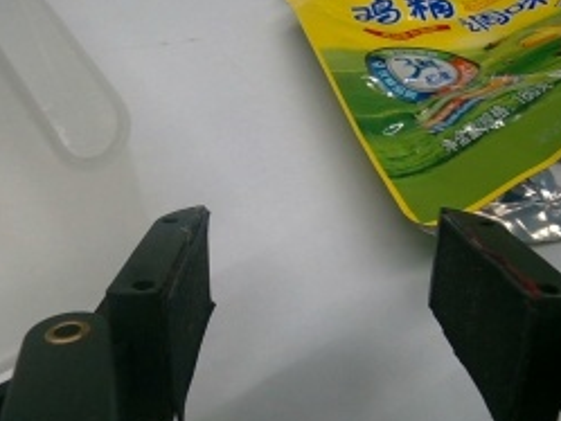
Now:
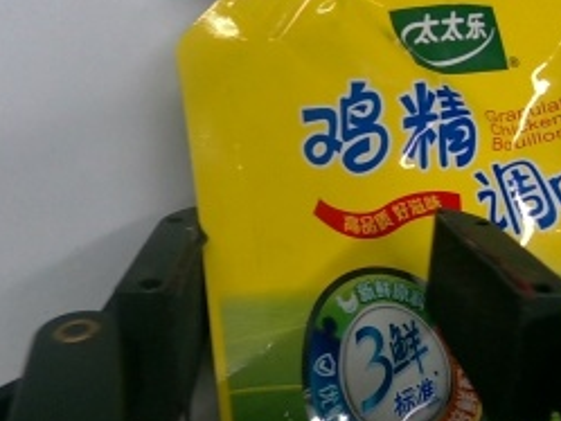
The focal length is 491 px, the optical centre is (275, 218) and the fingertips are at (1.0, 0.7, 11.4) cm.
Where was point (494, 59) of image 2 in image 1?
out of view
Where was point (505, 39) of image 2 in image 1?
out of view
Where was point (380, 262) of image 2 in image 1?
[405, 45]
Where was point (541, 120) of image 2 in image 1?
out of view
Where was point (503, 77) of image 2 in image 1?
out of view
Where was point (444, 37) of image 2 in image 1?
out of view
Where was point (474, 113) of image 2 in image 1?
[450, 0]
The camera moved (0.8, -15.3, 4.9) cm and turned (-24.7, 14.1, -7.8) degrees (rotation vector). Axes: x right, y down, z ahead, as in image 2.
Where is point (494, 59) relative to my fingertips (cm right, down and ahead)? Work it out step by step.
In image 1: out of view, so can't triangulate
Depth ≈ 12.9 cm
Right of the camera = (x − centre x) × depth ÷ focal length = (494 − 275) × 12.9 ÷ 491 = 5.8 cm
Down from the camera = (y − centre y) × depth ÷ focal length = (59 − 218) × 12.9 ÷ 491 = -4.2 cm
Offset = (right, down, depth) − fingertips = (5.8, -4.2, 12.9) − (1.0, 0.7, 11.4) = (4.8, -4.9, 1.5) cm
Between the fingers? no
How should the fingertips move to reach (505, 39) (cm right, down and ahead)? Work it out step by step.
In image 1: out of view, so can't triangulate
Depth ≈ 13.1 cm
Right of the camera = (x − centre x) × depth ÷ focal length = (505 − 275) × 13.1 ÷ 491 = 6.1 cm
Down from the camera = (y − centre y) × depth ÷ focal length = (39 − 218) × 13.1 ÷ 491 = -4.8 cm
Offset = (right, down, depth) − fingertips = (6.1, -4.8, 13.1) − (1.0, 0.7, 11.4) = (5.1, -5.5, 1.7) cm
Between the fingers? no
